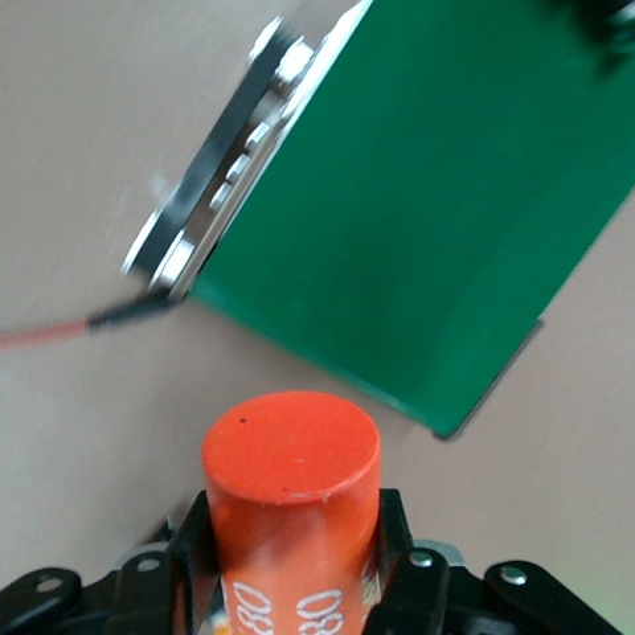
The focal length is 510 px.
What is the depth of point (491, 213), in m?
0.229
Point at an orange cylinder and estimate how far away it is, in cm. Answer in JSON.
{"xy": [291, 459], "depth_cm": 12.5}
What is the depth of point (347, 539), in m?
0.123
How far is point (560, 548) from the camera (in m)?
0.398
